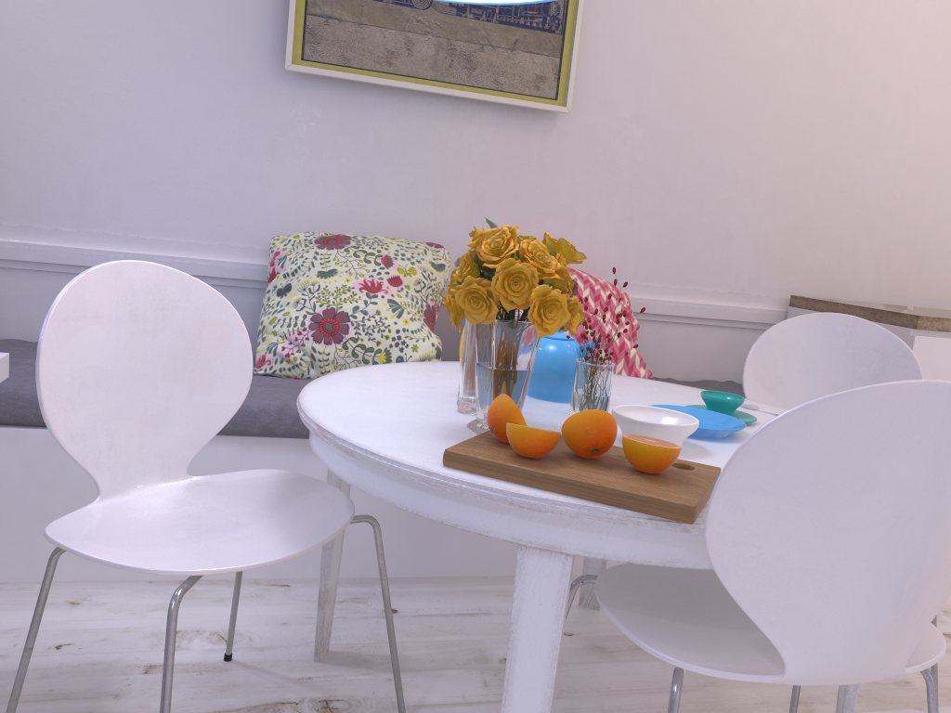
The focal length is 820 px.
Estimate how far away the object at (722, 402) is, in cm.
170.4
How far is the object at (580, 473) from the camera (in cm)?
117.5
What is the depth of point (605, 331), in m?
1.509
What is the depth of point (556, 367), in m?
1.658
